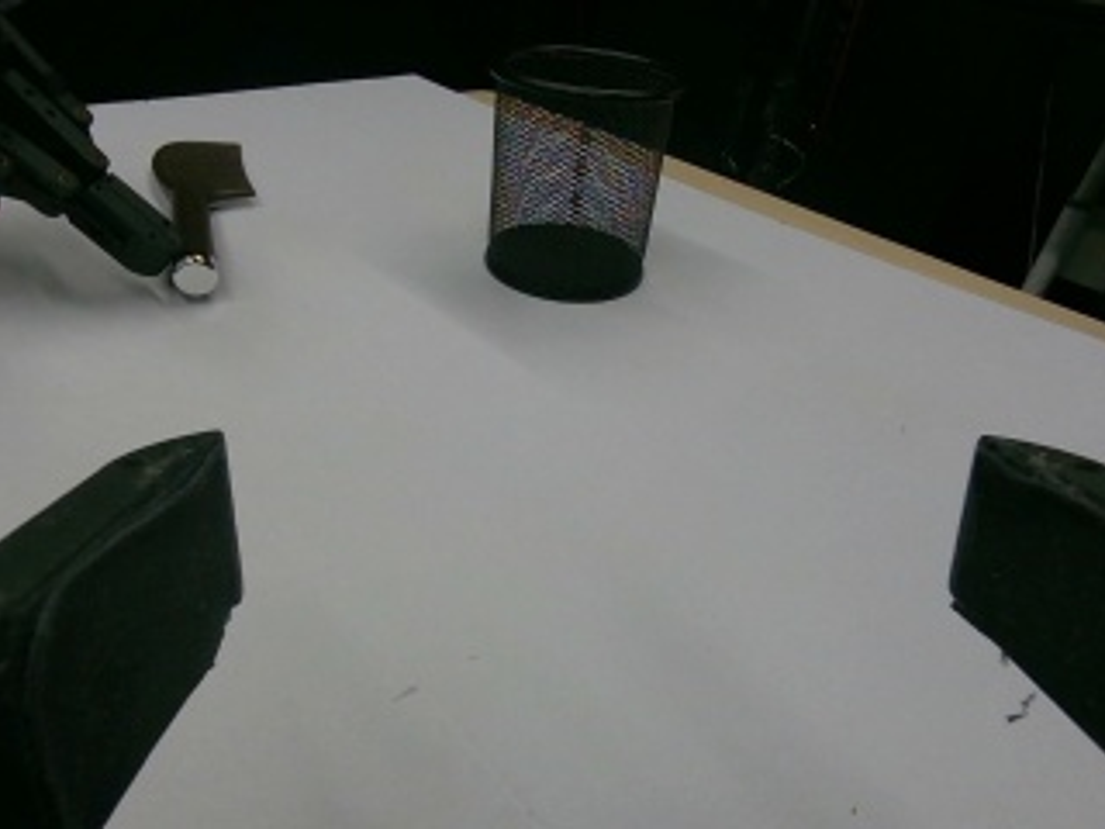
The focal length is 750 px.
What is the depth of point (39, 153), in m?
0.304
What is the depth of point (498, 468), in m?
0.260
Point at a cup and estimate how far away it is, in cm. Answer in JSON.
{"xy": [585, 98], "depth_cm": 30.5}
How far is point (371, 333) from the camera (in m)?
0.325
